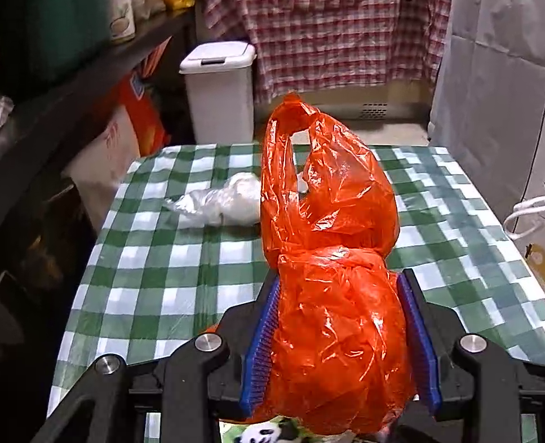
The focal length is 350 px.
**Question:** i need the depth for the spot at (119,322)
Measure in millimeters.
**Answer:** 293mm

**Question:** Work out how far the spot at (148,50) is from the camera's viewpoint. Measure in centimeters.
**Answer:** 58.1cm

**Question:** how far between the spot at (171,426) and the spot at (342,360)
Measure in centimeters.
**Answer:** 5.2cm

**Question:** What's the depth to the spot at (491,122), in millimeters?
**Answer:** 709mm

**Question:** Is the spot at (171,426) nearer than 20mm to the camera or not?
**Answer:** No

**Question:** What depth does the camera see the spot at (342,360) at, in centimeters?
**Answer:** 9.1cm

